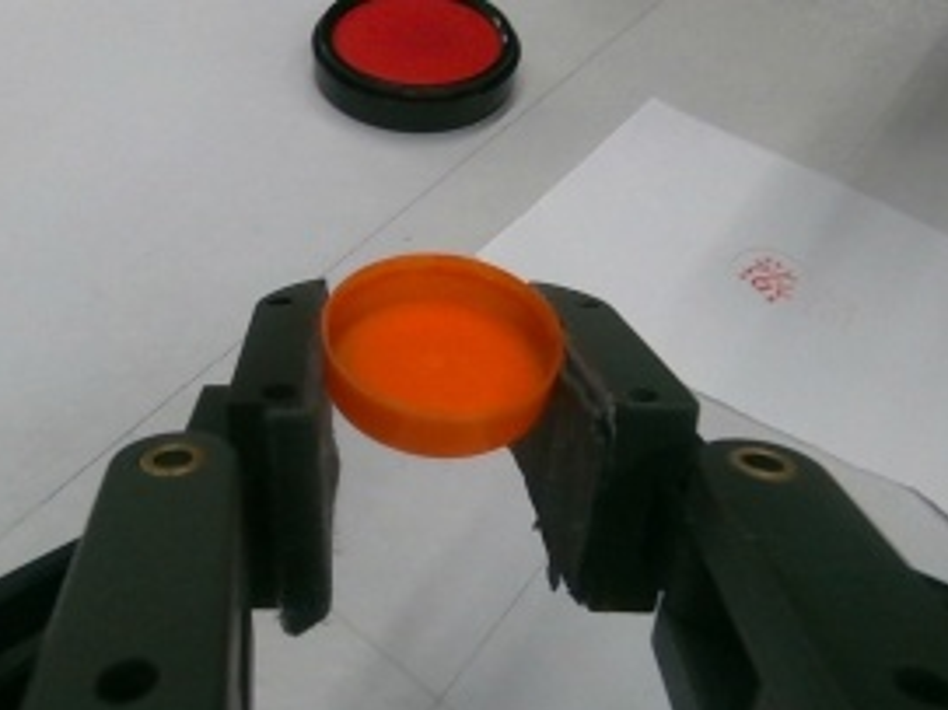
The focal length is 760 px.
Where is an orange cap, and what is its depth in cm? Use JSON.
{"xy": [442, 341], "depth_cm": 8.3}
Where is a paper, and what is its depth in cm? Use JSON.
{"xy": [823, 313], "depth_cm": 20.5}
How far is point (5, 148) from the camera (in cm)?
23.2
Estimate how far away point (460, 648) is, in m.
0.153
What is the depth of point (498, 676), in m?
0.150
